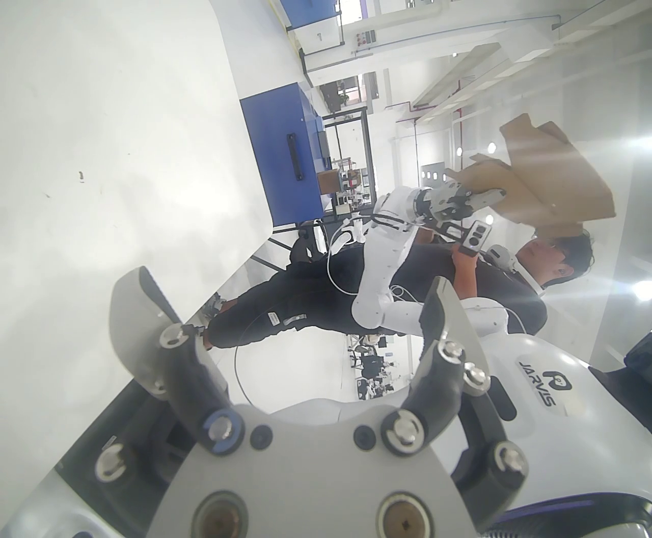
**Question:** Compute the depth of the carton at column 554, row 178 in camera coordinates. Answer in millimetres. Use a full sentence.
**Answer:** From where the picture was taken, the carton at column 554, row 178 is about 281 millimetres away.

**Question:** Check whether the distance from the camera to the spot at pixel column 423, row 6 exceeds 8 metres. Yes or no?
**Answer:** no

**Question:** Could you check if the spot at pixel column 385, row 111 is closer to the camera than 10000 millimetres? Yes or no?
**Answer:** yes

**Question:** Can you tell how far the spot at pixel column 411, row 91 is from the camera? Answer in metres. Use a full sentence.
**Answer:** Measured from the camera, the spot at pixel column 411, row 91 is 6.290 metres away.

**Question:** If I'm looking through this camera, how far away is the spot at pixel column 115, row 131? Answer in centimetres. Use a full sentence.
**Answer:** The spot at pixel column 115, row 131 appears at a camera distance of 27.4 centimetres.

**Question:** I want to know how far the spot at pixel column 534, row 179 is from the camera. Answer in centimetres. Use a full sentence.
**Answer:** The estimated depth of the spot at pixel column 534, row 179 from the camera is 30.1 centimetres.

